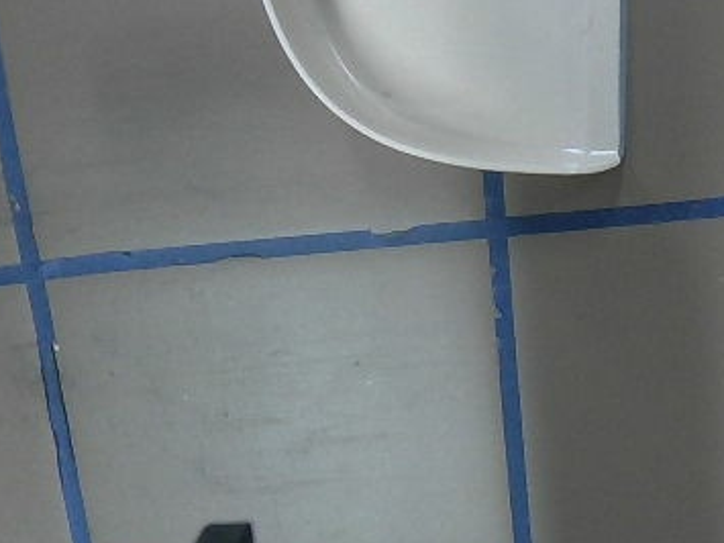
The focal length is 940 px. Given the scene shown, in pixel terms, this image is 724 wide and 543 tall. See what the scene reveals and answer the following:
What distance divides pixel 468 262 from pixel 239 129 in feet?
0.433

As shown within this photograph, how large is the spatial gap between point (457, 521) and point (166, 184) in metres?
0.228

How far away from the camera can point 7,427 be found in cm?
50.7

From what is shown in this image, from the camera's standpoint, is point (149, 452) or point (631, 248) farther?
point (149, 452)

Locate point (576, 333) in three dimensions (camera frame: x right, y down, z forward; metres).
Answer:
(0.109, 0.032, 0.472)

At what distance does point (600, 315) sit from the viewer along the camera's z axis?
1.543 ft

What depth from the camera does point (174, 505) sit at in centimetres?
50.0

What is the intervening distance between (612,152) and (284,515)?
25.2 centimetres

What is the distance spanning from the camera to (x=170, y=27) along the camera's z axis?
48.8 centimetres

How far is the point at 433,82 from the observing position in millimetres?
472

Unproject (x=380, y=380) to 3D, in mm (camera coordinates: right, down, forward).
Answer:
(9, 56, 486)

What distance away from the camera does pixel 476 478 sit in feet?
1.581

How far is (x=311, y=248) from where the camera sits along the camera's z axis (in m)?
0.485

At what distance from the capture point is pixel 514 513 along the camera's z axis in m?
0.479

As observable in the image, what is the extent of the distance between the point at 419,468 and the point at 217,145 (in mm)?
193

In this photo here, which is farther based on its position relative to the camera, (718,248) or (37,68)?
(37,68)

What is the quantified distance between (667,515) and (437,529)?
0.121 metres

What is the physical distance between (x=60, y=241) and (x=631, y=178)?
0.950 ft

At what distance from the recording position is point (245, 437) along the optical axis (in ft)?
1.623

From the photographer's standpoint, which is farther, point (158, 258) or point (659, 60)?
point (158, 258)

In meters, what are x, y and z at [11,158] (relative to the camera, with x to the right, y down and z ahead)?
(-0.174, -0.056, 0.499)
